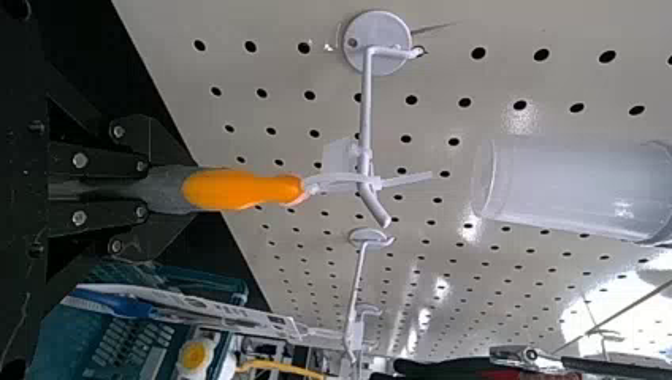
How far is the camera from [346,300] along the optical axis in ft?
1.394

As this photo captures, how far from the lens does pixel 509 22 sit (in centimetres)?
15.5

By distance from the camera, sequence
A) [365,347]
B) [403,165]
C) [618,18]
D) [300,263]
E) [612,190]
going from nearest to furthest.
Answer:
[612,190], [618,18], [403,165], [300,263], [365,347]

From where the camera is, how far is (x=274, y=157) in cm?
24.6

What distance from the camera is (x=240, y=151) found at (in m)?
0.246

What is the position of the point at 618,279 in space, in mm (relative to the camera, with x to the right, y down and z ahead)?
(253, 81, 304)

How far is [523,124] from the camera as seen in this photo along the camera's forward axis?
19.4 cm

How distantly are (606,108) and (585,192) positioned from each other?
0.113 metres

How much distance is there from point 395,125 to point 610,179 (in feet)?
0.400

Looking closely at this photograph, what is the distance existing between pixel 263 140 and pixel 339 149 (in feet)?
0.385

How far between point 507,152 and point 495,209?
0.062 feet

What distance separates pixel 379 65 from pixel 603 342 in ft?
1.532

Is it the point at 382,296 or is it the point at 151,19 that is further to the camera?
the point at 382,296

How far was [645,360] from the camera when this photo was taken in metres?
0.443

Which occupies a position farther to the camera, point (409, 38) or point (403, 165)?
point (403, 165)

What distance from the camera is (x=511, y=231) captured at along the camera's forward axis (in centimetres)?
27.2

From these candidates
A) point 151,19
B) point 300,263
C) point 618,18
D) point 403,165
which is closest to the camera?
point 618,18

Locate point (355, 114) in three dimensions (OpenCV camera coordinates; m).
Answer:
(0.012, -0.045, 0.206)

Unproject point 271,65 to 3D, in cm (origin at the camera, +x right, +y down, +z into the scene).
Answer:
(-3.6, -6.8, 19.0)

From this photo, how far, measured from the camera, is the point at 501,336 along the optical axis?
17.71 inches

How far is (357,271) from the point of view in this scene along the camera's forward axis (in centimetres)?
28.7

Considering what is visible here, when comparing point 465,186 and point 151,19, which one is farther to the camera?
point 465,186

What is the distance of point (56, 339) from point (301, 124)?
0.479 metres
